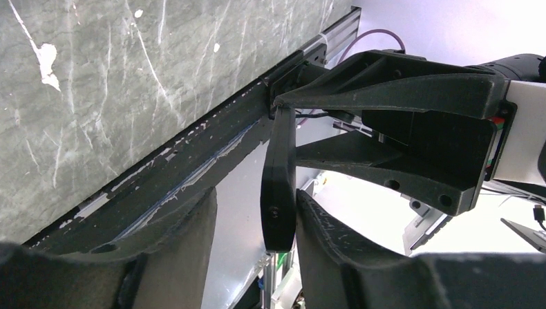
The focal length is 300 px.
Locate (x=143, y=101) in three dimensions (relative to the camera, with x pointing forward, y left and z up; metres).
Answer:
(0.286, 0.126, 0.051)

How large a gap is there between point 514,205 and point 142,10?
3.308 ft

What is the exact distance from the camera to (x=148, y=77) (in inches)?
11.07

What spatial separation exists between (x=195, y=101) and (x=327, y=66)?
15.17 inches

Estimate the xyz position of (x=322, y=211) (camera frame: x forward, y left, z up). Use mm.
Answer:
(110, -18, -21)

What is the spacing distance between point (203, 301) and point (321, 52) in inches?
21.18

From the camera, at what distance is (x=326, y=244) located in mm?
80

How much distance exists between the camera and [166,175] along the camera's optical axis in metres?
0.353

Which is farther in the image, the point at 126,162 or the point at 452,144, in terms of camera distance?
the point at 126,162

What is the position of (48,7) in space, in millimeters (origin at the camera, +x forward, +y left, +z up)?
(194, 149, 97)

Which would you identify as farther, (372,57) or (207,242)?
(372,57)

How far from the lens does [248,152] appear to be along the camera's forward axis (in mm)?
494

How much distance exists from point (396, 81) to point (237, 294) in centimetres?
70.9

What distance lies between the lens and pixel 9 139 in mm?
202

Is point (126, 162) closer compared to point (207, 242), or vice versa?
point (207, 242)

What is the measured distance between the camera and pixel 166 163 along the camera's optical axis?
0.346 metres

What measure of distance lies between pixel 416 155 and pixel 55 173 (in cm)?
28.1

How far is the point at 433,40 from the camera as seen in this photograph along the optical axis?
0.643 meters

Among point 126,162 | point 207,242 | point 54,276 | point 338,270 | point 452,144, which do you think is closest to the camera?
point 54,276

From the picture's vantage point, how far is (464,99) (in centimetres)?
15.5

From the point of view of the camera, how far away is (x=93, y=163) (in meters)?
0.265

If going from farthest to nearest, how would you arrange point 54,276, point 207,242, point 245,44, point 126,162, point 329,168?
point 245,44 → point 126,162 → point 329,168 → point 207,242 → point 54,276
